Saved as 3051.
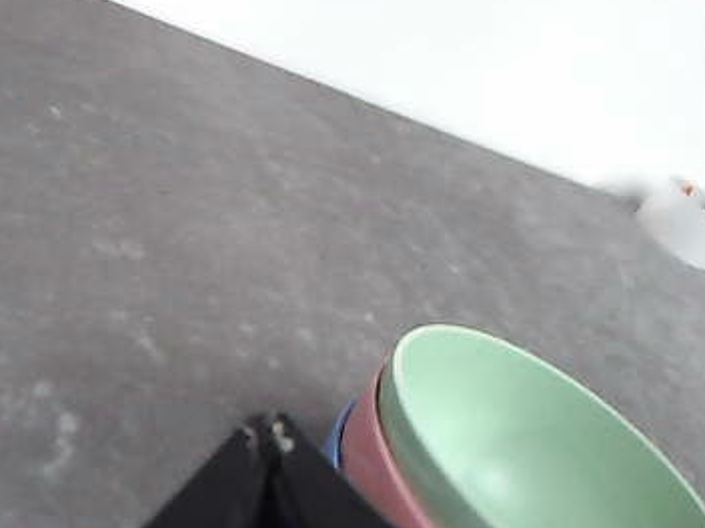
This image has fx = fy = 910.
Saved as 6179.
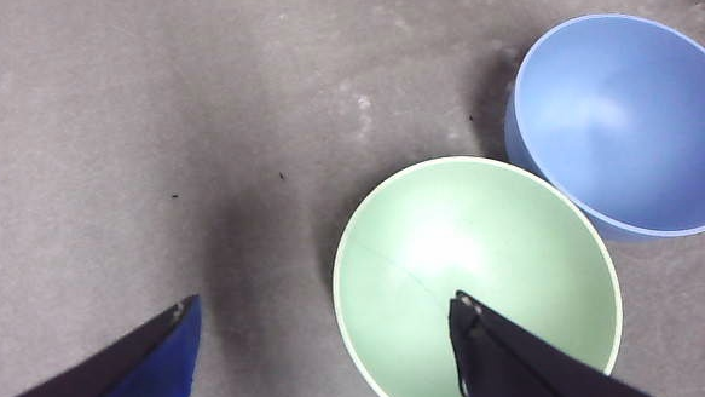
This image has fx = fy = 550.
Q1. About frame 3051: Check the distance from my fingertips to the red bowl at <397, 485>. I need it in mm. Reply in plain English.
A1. The straight-line distance between the gripper tips and the red bowl at <397, 485> is 191 millimetres.

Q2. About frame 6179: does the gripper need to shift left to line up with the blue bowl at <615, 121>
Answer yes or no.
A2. No

